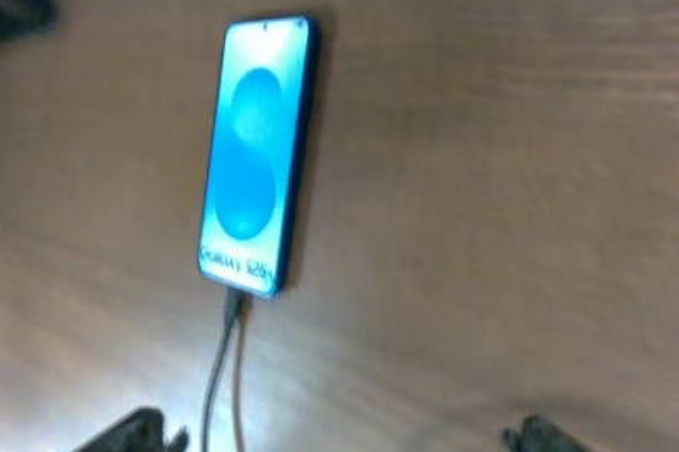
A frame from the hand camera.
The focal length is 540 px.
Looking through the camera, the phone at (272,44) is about 311 millimetres away.
